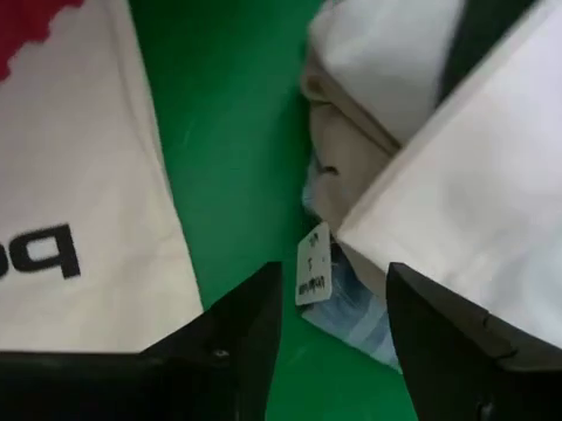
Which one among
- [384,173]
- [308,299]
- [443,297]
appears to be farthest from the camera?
[308,299]

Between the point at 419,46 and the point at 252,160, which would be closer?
the point at 419,46

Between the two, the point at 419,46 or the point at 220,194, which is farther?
the point at 220,194

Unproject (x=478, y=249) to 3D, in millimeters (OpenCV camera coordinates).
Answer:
(68, 14, 129)

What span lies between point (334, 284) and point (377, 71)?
0.321 feet

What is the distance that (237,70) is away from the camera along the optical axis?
0.242 m

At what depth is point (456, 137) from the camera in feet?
0.402

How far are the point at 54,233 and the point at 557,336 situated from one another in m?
0.218

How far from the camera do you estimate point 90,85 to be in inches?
8.47

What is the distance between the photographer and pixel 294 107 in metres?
0.244

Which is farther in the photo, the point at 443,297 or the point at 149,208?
the point at 149,208

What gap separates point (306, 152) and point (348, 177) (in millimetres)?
68

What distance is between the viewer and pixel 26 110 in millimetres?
203

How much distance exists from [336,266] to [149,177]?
0.110 metres

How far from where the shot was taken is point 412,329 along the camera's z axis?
0.273 feet

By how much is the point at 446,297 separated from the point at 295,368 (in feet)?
0.446

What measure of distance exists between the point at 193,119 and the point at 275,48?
0.256 ft

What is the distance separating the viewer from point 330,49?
0.545 feet

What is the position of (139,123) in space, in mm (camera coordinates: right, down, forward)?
(-79, -49, 215)

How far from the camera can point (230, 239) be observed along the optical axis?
0.688 feet

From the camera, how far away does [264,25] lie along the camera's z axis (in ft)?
0.846

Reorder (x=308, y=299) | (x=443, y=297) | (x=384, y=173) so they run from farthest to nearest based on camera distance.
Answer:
1. (x=308, y=299)
2. (x=384, y=173)
3. (x=443, y=297)

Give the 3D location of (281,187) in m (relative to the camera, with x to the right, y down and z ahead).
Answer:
(0.000, -0.013, 0.225)
